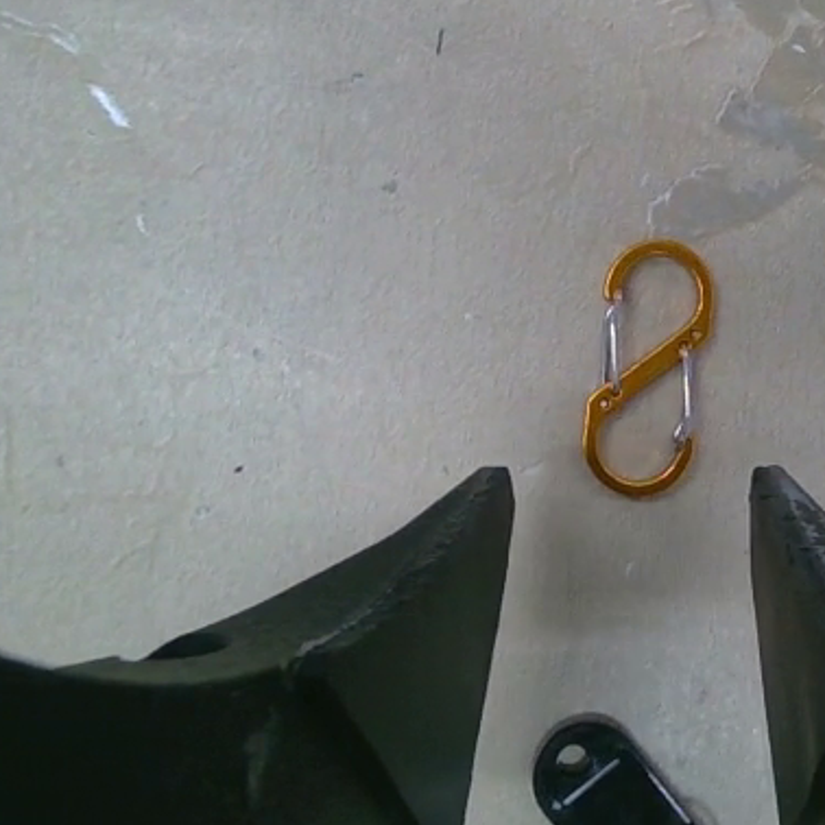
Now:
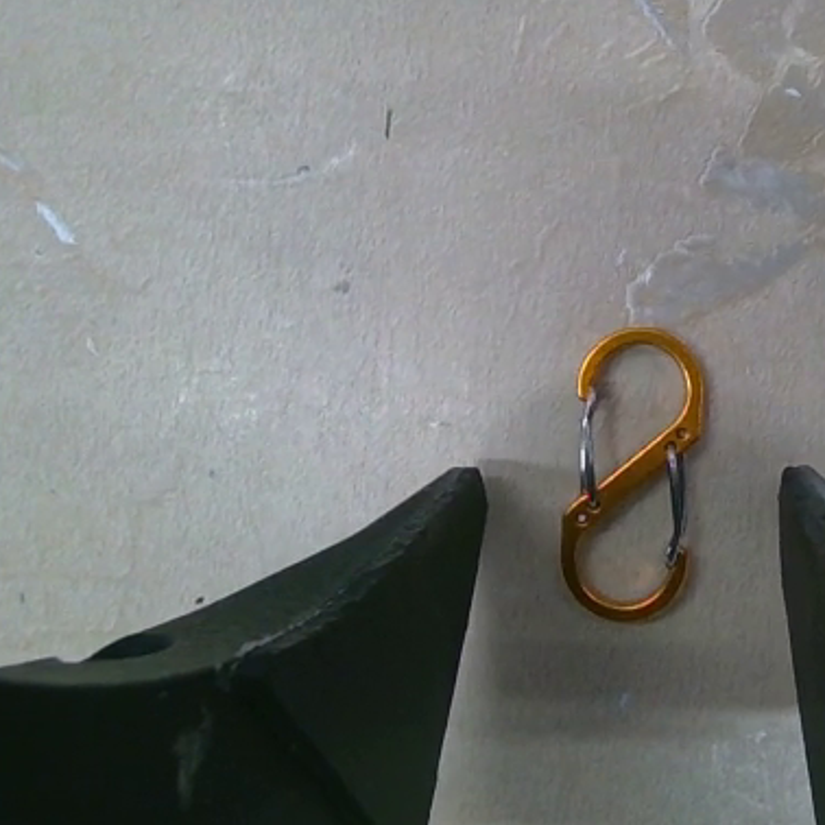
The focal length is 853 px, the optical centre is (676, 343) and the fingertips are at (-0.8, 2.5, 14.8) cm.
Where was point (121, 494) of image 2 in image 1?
[164, 367]
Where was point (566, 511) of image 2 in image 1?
[589, 399]
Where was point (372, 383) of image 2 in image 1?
[413, 276]
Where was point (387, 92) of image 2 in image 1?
[440, 13]
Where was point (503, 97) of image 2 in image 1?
[546, 27]
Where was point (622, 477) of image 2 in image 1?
[638, 371]
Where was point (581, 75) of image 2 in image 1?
[617, 15]
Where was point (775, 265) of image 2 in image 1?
[777, 195]
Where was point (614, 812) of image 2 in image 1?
[615, 668]
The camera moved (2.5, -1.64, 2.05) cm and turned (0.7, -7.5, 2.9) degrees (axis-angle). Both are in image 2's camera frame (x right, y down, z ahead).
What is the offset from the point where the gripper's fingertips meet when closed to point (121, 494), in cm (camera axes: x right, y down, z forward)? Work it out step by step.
Same point in image 1: (164, 367)
Lens distortion: small
With the camera's turn undone = (164, 367) rotated by (-0.7, 7.5, -2.9) degrees = (307, 397)
Disparity in x = 307 - 121 = 186 px
Pixels from centre = 307 - 676 = -369 px
Depth = (focal length × move right - pixels from centre × move ahead) / disparity = (853 × 2.5 - (-369) × 2.05) / 186 = (2132.5 - (-756.45)) / 186 = 2888.95 / 186 = 15.5 cm
Right of the camera ≈ -10.3 cm
Down from the camera ≈ 2.8 cm
Offset = (right, down, depth) - fingertips = (-10.3, 2.8, 15.5) - (-0.8, 2.5, 14.8) = (-9.5, 0.3, 0.7) cm
Between the fingers? no
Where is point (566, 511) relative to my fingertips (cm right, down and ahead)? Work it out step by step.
Same point in image 1: (589, 399)
Lens distortion: small
With the camera's turn undone = (589, 399) rotated by (-0.7, 7.5, -2.9) degrees = (704, 411)
Disparity in x = 704 - 566 = 138 px
Pixels from centre = 704 - 676 = 28 px
Depth = (focal length × move right - pixels from centre × move ahead) / disparity = (853 × 2.5 - 28 × 2.05) / 138 = (2132.5 - 57.4) / 138 = 2075.1 / 138 = 15.0 cm
Right of the camera = (x - centre x) × depth / focal length = (566 - 676) × 15.0 / 853 = -1.9 cm
Down from the camera = (y - centre y) × depth / focal length = (511 - 343) × 15.0 / 853 = 3.0 cm
Offset = (right, down, depth) - fingertips = (-1.9, 3.0, 15.0) - (-0.8, 2.5, 14.8) = (-1.1, 0.5, 0.2) cm
Between the fingers? yes
